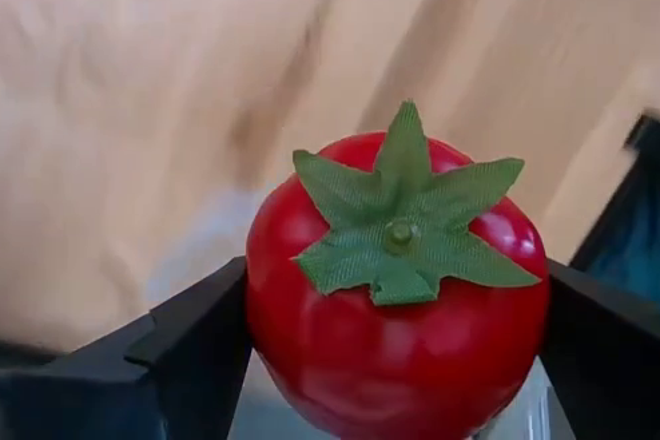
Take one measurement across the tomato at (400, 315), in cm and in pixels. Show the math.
Actual span: about 5.7 cm
Opposite edges: (247, 298), (542, 331)
Apparent span = sqrt((542 - 247)^2 + (331 - 298)^2) = 297 px
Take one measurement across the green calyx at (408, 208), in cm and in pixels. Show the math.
Actual span: about 3.3 cm
Opposite edges: (396, 115), (421, 301)
Apparent span = sqrt((421 - 396)^2 + (301 - 115)^2) = 188 px
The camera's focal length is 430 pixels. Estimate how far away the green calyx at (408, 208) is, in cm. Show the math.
Depth = focal length * actual span / apparent span = 430 * 3.3 / 188 = 7.5 cm
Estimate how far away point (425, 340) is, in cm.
7.2
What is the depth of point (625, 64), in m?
0.262
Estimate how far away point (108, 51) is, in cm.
19.7
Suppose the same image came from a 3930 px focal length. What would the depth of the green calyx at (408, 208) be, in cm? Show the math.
Depth = focal length * actual span / apparent span = 3930 * 3.3 / 188 = 69.0 cm
